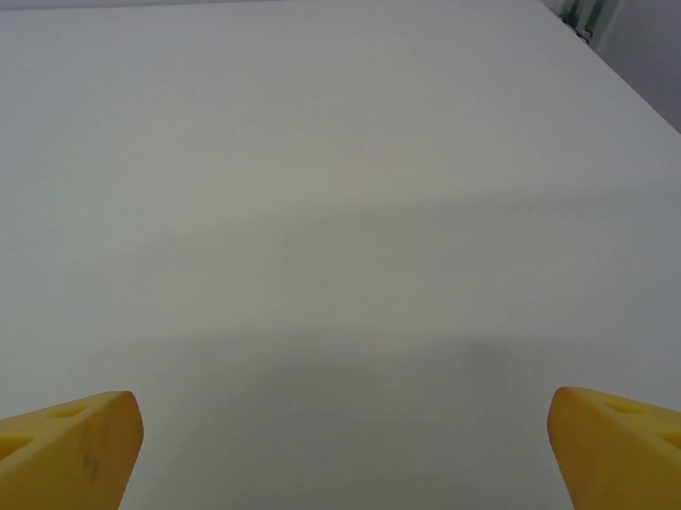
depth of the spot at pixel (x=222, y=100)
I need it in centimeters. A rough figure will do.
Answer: 28
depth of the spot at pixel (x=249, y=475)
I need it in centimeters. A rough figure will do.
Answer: 14
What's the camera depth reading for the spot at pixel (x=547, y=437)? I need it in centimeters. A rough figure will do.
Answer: 14
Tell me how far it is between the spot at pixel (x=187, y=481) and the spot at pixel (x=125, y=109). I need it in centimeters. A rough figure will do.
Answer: 24
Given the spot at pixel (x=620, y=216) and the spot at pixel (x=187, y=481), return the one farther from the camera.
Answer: spot at pixel (x=620, y=216)
